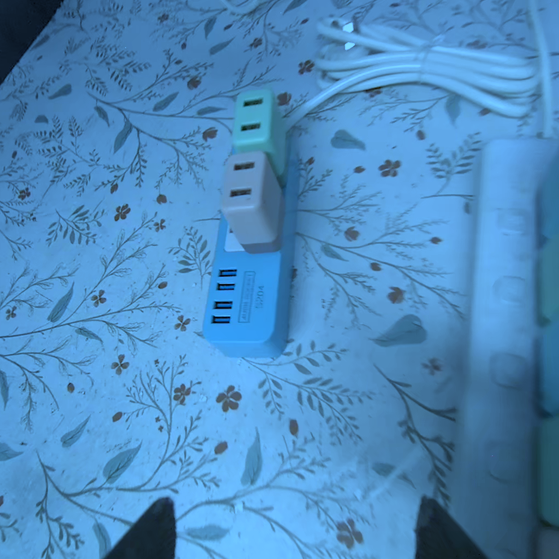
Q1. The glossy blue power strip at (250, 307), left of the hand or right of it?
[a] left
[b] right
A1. [a]

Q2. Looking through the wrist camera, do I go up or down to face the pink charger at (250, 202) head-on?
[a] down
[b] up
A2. [b]

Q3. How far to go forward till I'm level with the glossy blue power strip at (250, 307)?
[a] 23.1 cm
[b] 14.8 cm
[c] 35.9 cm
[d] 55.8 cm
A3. [b]

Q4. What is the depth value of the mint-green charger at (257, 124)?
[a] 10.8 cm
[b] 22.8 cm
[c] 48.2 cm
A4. [b]

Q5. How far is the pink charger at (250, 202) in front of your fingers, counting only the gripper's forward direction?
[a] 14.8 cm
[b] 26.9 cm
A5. [a]

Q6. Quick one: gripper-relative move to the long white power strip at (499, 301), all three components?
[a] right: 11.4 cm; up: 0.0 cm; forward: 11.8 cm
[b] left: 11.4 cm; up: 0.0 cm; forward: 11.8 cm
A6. [a]

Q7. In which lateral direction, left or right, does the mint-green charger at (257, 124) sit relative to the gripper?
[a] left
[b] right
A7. [a]

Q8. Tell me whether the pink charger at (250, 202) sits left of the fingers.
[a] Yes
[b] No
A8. [a]

